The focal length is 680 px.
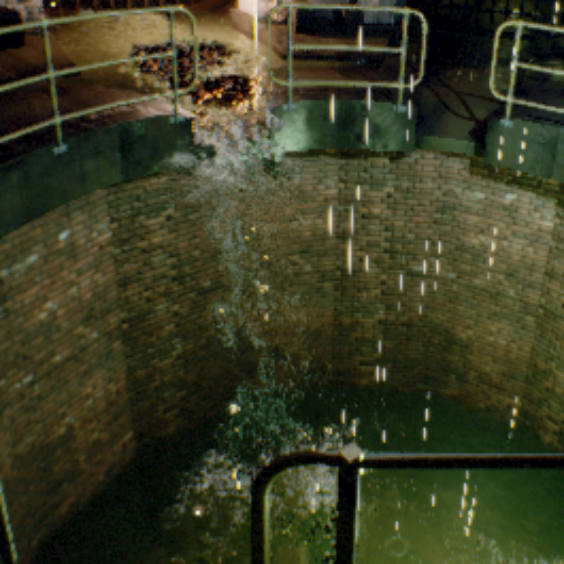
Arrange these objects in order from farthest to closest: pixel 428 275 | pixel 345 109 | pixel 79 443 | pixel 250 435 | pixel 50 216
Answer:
pixel 250 435, pixel 428 275, pixel 79 443, pixel 345 109, pixel 50 216

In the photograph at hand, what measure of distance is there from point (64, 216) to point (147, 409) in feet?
11.3

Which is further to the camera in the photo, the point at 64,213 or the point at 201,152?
the point at 201,152

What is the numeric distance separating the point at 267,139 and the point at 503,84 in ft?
13.6

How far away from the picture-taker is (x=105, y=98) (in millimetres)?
8556

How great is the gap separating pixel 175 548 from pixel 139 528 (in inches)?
40.7

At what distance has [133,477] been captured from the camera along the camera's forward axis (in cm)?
1077

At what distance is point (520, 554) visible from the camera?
11.6m

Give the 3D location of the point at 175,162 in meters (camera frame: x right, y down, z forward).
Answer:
(-1.22, -1.49, 8.46)

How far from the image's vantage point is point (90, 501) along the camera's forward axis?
1011cm

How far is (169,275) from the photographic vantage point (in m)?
9.54

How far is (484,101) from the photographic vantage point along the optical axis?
9.50 metres

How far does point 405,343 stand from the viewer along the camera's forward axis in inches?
432

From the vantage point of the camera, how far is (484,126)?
29.6ft

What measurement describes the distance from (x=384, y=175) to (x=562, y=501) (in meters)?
5.70

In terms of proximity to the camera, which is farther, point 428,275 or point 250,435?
point 250,435

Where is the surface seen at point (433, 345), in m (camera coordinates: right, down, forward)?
(2.46, 0.98, 10.88)

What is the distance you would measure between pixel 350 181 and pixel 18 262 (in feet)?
14.1

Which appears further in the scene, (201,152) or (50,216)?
(201,152)

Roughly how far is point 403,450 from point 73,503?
5.24m

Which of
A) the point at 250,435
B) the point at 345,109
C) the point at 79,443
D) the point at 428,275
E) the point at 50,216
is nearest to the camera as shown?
the point at 50,216

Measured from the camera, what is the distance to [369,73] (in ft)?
32.4

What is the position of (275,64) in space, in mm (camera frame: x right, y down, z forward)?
(-69, -3360, 10262)
